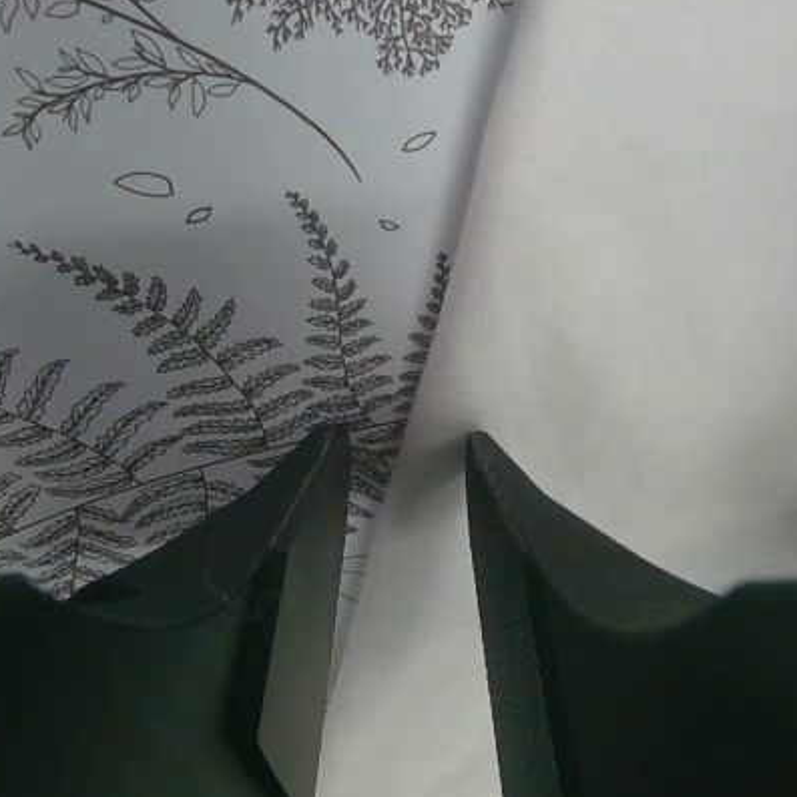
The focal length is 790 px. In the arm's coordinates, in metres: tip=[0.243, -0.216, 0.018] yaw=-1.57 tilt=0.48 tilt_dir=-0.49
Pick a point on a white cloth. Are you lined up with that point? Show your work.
White cloth: at (755, 308)
Spot straight below the gripper: (397, 439)
Gap right in the image ≈ 0.069 m
Gap up in the image ≈ 0.023 m
Image right, in the arm's axes = (cos(yaw), sin(yaw)) = (cos(-1.57), sin(-1.57)) = (0.001, -1.000)
Image up, in the arm's axes = (-sin(yaw), cos(yaw)) = (1.000, 0.001)
Move = gap right × image right + gap up × image up = 0.069 × (0.001, -1.000) + 0.023 × (1.000, 0.001) = (0.023, -0.069) m
New position = tip + move = (0.243, -0.216) + (0.023, -0.069) = (0.266, -0.285) m
Length of the move = √(0.023² + (-0.069)²) = 0.073 m
Lined up (within 0.02 m)? 0.073 ≥ 0.02, so no
